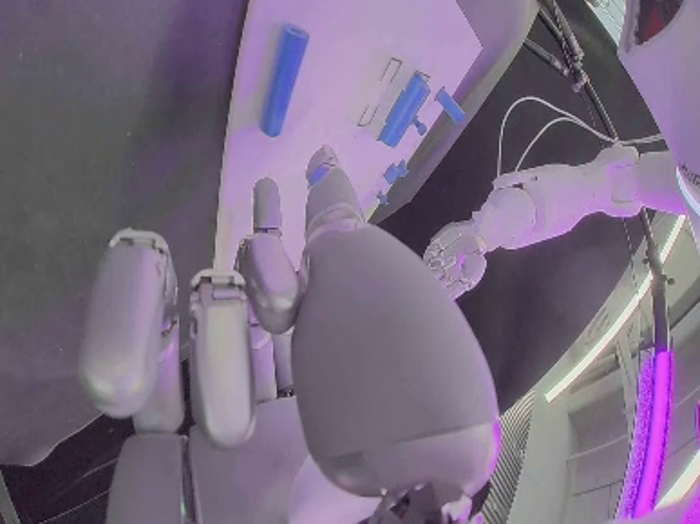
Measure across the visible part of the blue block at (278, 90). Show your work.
True size: about 4.9 cm
Edge pixels: (266, 133), (297, 27)
Size in the image = sqrt((297 - 266)^2 + (133 - 27)^2) = 110 px
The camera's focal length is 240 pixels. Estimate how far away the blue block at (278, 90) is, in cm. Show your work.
Distance = focal length * true size / size in the image = 240 * 4.9 / 110 = 10.7 cm
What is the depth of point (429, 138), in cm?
44.9
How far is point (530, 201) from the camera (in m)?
0.329
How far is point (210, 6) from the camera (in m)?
0.075
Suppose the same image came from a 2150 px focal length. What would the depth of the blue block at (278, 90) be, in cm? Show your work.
Distance = focal length * true size / size in the image = 2150 * 4.9 / 110 = 95.8 cm
